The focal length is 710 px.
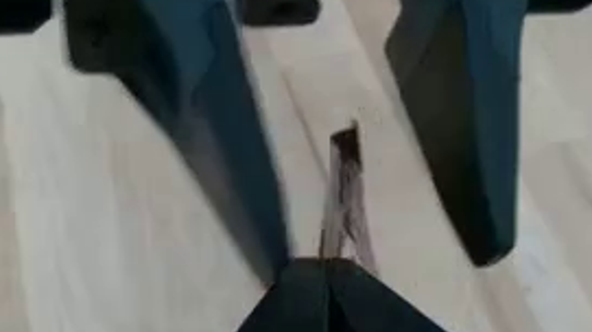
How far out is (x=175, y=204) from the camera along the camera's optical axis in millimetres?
321

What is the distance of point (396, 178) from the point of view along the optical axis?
1.115ft

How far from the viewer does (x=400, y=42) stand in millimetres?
174

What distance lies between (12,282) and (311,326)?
248 mm

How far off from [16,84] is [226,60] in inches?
10.06

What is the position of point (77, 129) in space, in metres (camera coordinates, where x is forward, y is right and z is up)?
(0.336, -0.106, 0.017)

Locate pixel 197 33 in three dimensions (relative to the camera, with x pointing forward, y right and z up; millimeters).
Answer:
(127, -18, 24)

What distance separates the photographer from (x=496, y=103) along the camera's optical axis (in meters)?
0.14

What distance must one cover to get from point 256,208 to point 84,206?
0.21m

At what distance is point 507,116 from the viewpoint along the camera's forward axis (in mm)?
137

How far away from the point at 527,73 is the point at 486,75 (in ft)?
0.85

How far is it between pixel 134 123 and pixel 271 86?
7.2 cm

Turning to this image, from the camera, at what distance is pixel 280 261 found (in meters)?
0.12

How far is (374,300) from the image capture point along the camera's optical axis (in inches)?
3.52

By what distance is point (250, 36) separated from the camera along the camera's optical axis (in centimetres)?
37.7

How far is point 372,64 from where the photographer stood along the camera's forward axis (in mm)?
374

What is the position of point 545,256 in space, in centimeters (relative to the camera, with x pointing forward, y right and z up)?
(32.6, 11.1, -4.1)

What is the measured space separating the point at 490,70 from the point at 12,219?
0.788 feet
